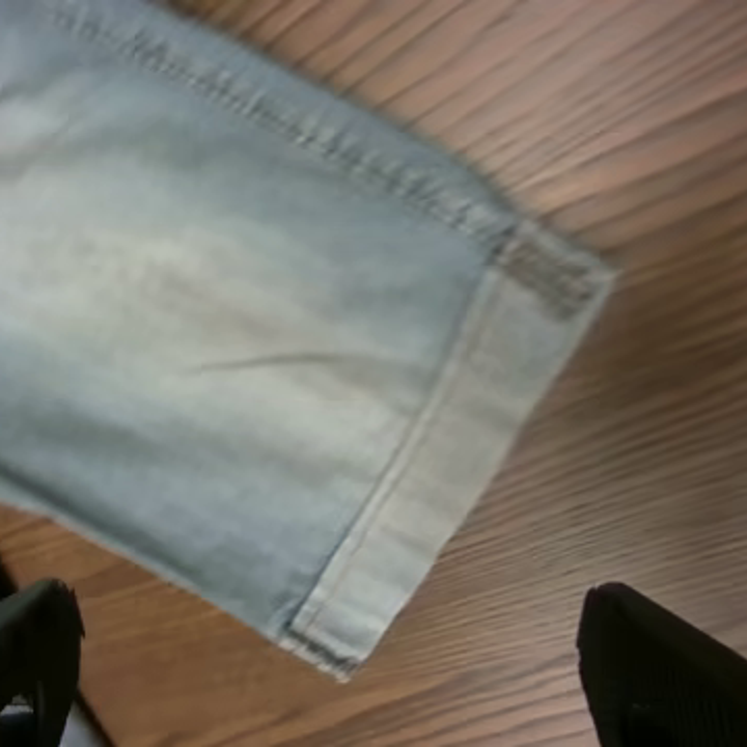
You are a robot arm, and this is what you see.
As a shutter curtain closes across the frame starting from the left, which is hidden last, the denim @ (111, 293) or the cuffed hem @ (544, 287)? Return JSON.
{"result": "the cuffed hem"}

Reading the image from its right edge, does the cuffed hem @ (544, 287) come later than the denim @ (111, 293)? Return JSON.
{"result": "no"}

